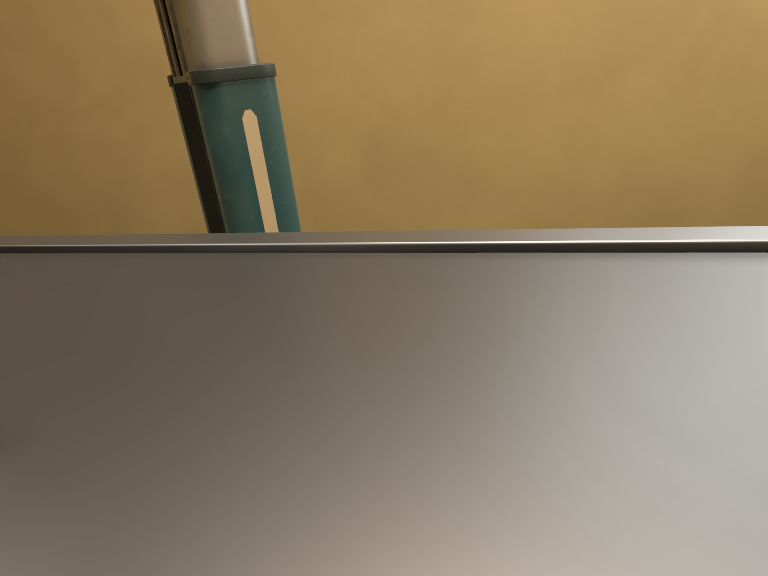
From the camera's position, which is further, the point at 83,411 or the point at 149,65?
the point at 149,65

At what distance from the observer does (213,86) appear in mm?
587

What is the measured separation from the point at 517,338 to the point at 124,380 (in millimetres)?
161

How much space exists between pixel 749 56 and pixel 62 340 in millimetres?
1883

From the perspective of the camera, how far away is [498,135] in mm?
1733

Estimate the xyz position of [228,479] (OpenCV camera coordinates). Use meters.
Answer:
(-0.046, 0.056, 0.146)

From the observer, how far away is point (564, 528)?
0.121 m

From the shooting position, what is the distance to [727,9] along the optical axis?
4.710 ft

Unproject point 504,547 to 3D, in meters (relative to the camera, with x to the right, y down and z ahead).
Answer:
(0.029, 0.062, 0.118)

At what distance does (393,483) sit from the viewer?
139mm

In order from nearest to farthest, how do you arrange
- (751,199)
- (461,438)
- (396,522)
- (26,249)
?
(396,522)
(461,438)
(26,249)
(751,199)

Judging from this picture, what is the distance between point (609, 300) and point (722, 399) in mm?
74

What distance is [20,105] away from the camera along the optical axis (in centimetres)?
216.4

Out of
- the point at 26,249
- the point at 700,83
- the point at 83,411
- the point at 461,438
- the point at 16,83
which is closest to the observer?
the point at 461,438

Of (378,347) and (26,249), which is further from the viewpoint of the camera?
(26,249)

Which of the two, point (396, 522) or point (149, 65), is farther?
point (149, 65)

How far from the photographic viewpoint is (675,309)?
212 millimetres

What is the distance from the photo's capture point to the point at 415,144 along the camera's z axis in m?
1.817

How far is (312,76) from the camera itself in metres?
1.805

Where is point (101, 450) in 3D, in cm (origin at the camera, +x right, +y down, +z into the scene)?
(-9.3, 5.4, 16.4)

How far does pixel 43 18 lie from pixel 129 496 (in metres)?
2.495

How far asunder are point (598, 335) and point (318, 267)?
0.532 feet

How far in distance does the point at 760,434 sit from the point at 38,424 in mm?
237
